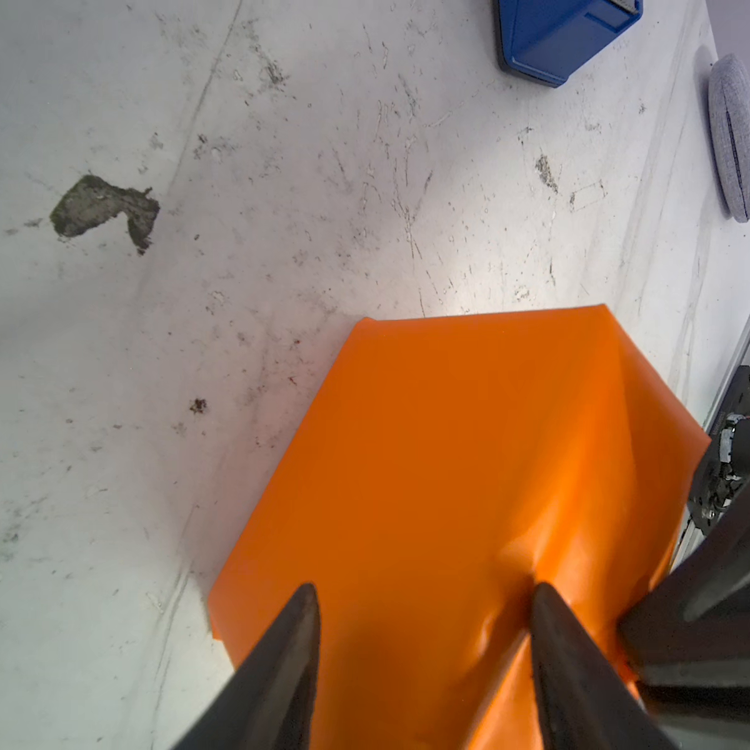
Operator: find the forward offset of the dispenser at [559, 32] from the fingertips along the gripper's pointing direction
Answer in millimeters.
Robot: About 229 millimeters.
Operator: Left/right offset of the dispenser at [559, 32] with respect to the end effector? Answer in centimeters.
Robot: 7.8 centimeters to the right.
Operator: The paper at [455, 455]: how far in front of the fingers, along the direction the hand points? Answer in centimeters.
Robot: About 2.8 centimeters.
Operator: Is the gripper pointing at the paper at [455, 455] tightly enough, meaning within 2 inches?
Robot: Yes.
